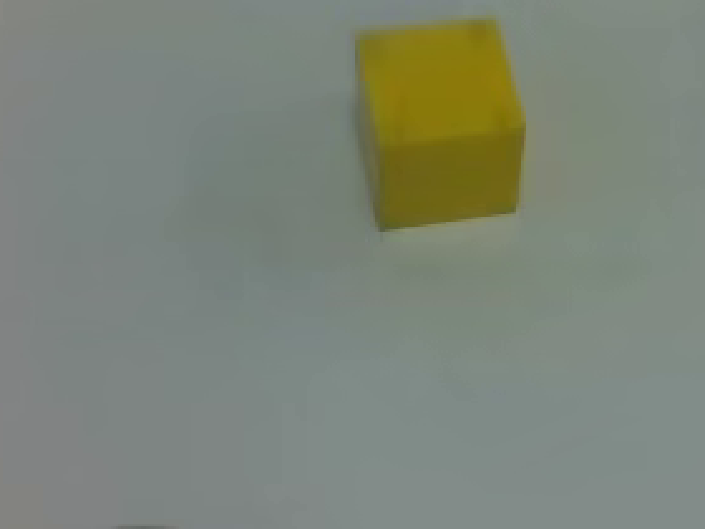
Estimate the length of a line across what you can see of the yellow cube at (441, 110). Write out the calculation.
Real span ≈ 5.5 cm
Edges: (430, 23), (455, 220)
Apparent span = sqrt((455 - 430)^2 + (220 - 23)^2) = 199 px
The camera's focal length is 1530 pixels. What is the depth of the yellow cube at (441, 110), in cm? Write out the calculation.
Distance = focal length * real span / apparent span = 1530 * 5.5 / 199 = 42.3 cm
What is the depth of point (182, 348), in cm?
40.6
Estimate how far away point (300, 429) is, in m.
0.391
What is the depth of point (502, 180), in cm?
41.5
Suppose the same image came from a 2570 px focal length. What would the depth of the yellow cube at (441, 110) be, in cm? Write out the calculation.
Distance = focal length * real span / apparent span = 2570 * 5.5 / 199 = 71.0 cm
